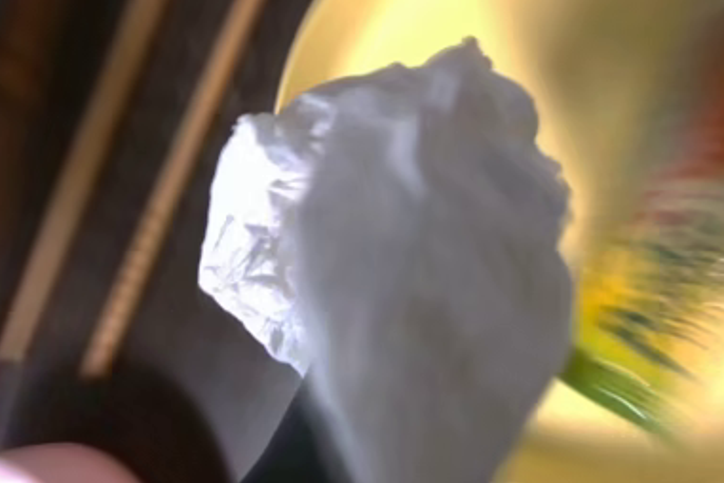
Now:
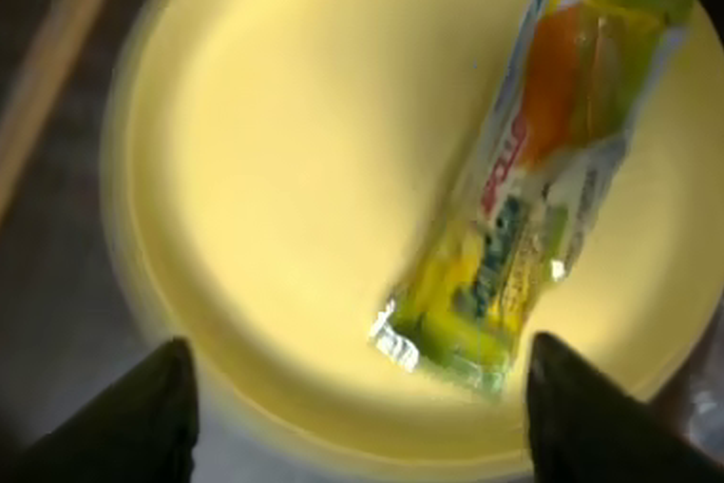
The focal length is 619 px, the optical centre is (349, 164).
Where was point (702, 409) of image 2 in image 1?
out of view
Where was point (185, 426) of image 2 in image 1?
on the gripper
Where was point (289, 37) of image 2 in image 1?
[426, 36]
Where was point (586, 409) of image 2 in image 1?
on the gripper
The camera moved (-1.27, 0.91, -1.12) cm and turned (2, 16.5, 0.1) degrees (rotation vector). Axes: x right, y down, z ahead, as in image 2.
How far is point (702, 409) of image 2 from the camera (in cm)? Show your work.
Match in image 1: out of view, so can't triangulate
Depth ≈ 19.4 cm
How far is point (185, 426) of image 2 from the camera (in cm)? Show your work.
Match in image 1: it moves with the camera, so can't triangulate
Depth ≈ 9.1 cm
